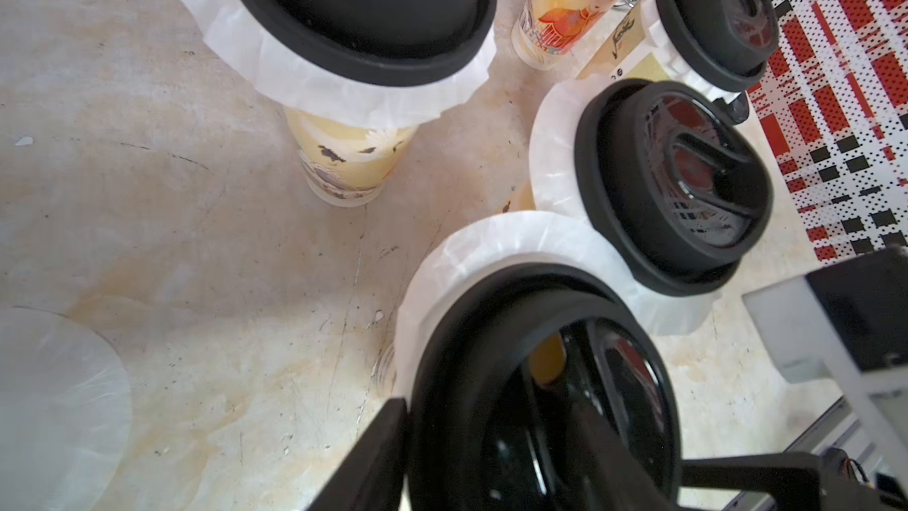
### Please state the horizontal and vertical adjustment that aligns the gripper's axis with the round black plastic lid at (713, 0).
11.9 cm to the right; 10.1 cm up

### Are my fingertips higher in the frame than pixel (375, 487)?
yes

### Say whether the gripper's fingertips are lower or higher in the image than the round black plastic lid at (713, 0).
lower

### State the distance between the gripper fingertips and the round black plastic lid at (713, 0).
21.5 cm

